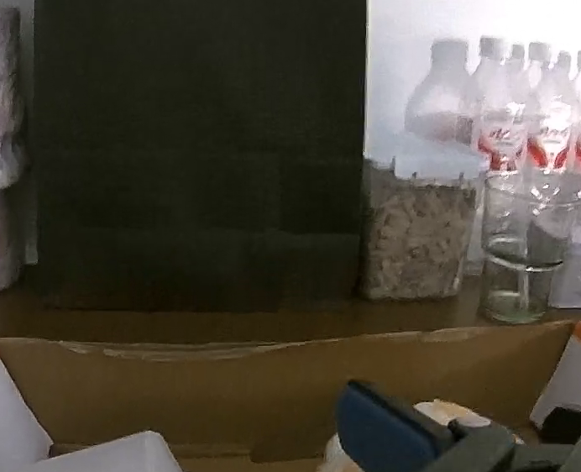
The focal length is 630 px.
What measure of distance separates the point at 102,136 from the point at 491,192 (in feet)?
1.096

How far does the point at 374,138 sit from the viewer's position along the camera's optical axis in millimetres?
574

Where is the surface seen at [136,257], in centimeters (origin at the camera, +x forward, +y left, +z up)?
(48.2, 12.1, -1.7)

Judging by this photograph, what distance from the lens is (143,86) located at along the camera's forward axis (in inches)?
17.60

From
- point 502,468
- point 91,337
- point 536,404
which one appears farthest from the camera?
point 91,337

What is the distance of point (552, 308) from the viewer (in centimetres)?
54.3

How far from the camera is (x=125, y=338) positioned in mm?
449

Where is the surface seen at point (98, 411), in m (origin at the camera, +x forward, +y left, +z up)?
(0.300, 0.095, -0.090)

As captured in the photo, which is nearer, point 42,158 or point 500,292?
point 42,158

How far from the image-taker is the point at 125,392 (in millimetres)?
300

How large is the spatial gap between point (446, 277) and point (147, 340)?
0.265m

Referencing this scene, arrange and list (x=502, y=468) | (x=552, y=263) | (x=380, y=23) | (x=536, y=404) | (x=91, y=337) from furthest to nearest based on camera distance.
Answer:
(x=380, y=23)
(x=552, y=263)
(x=91, y=337)
(x=536, y=404)
(x=502, y=468)

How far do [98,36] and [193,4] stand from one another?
0.245 feet

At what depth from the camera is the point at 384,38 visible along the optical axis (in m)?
0.579

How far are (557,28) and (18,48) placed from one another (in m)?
0.536

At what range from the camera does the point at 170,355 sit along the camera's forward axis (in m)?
0.299

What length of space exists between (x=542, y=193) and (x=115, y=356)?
18.08 inches

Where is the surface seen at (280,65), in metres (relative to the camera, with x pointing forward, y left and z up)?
(0.455, 0.005, 0.125)

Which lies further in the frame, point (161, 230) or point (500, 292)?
point (500, 292)

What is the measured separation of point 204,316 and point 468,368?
0.231 metres

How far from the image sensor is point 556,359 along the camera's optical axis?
35.2cm

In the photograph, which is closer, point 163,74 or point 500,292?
point 163,74

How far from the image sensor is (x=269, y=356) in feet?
1.012
